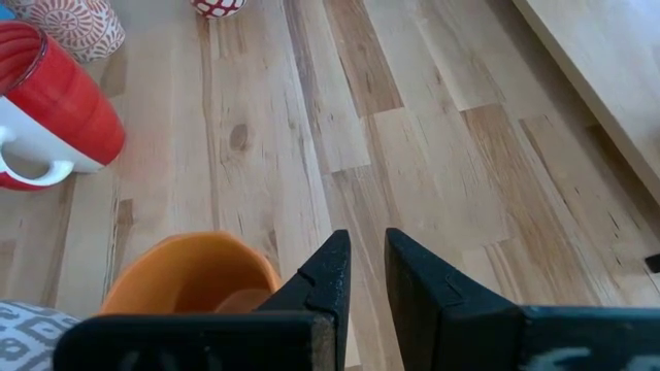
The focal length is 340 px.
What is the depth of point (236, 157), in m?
0.299
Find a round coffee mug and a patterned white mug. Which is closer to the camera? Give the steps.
Round coffee mug: pixel (200, 274), depth ~ 19.8 cm
Patterned white mug: pixel (80, 24), depth ~ 33.3 cm
Depths: 19.8 < 33.3
Closer: round coffee mug
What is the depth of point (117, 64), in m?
0.367
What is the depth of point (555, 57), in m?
0.267
